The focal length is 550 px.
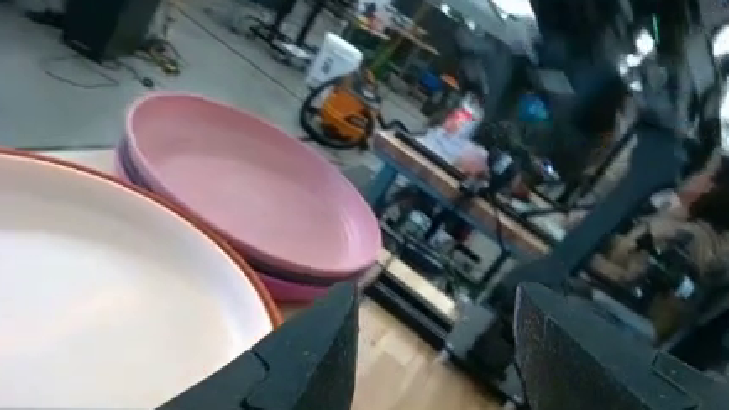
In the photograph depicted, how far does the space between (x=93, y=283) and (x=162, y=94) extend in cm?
17.1

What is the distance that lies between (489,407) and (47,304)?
1.903 ft

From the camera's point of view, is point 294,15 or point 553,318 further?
point 294,15

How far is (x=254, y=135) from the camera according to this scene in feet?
1.553

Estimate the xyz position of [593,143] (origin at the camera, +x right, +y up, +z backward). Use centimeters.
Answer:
(17.4, 4.6, -40.2)

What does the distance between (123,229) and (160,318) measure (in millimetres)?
53

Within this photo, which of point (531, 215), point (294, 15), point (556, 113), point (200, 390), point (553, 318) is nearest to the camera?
point (200, 390)

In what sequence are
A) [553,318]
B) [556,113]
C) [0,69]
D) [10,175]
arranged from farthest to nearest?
1. [0,69]
2. [556,113]
3. [10,175]
4. [553,318]

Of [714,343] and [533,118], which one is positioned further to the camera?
[714,343]

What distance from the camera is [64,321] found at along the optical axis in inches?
9.93

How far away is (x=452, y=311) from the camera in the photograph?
0.851m

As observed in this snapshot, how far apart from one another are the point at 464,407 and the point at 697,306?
151.8 centimetres

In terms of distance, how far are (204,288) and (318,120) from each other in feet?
14.452

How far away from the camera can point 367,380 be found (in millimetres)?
607

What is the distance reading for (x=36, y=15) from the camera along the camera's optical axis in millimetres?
3439

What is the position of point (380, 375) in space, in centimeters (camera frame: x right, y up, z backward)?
(1.9, -19.8, -62.7)

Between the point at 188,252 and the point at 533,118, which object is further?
the point at 533,118

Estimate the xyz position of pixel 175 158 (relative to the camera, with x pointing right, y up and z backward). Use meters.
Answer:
(-0.138, 0.034, -0.408)

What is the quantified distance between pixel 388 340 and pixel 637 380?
65.6cm

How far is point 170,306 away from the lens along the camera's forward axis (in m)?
0.295

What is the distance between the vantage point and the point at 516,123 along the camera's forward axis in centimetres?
41.9

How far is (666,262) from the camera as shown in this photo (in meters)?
1.669

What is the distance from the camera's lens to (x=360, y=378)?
601 mm
